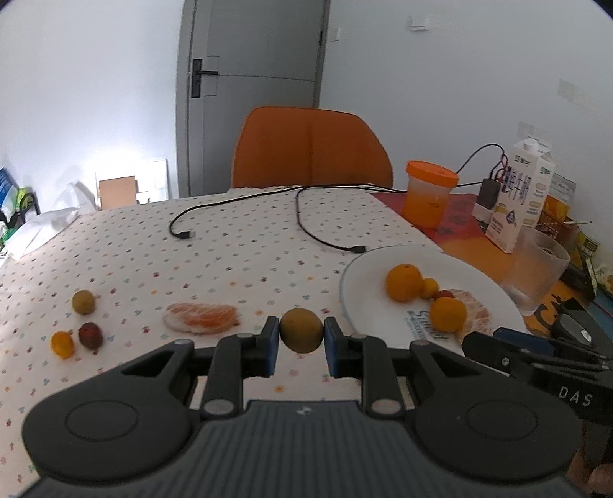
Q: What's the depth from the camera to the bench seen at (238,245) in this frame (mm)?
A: 380 mm, roughly.
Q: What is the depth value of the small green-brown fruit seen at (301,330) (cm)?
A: Maybe 13.6 cm.
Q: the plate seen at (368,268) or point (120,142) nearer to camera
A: Going with the plate seen at (368,268).
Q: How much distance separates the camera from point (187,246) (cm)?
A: The camera is 36.7 cm from point (187,246).
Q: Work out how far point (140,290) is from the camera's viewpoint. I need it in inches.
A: Estimated at 11.1 in.
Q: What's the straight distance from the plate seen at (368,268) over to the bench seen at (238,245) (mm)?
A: It comes to 177 mm.
